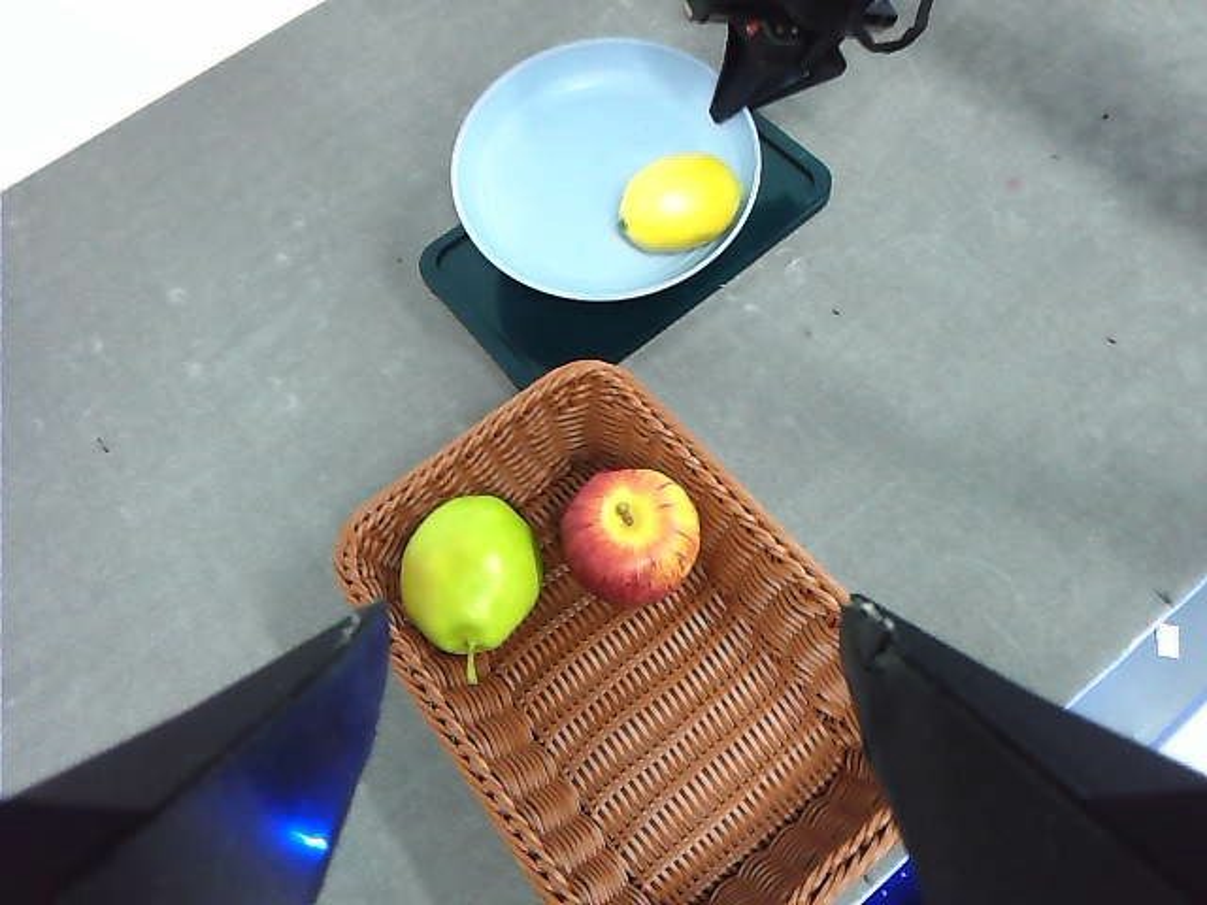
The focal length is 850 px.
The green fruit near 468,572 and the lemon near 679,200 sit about 27.9 cm from each other.
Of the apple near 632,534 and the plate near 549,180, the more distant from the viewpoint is the plate.
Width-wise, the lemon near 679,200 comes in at 8.0 cm.
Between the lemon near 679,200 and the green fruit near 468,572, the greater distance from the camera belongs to the lemon.
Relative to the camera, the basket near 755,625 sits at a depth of 47.5 cm.
